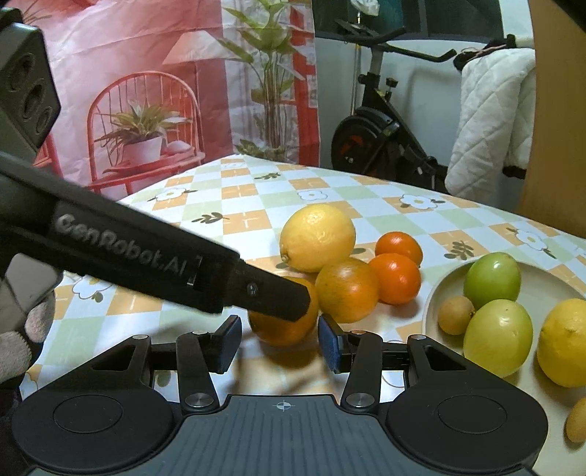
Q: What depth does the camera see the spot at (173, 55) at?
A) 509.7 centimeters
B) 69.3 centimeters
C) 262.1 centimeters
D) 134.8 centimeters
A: B)
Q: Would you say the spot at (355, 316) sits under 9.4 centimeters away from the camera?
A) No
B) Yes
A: A)
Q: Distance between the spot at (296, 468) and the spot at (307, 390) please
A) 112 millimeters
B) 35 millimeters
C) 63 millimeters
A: A)
